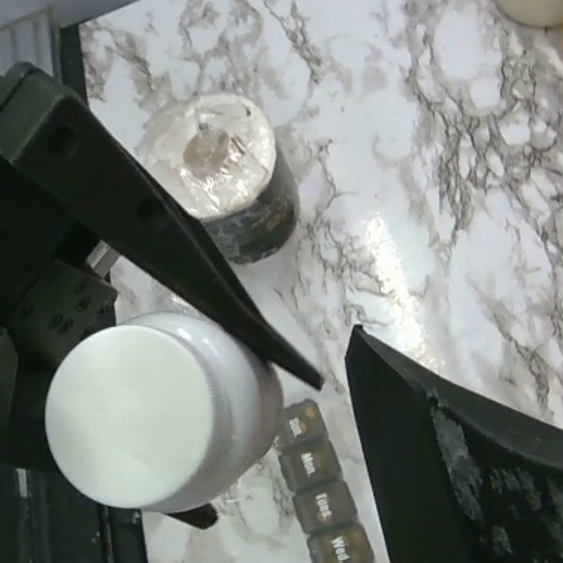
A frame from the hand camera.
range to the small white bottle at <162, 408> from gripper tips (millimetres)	27
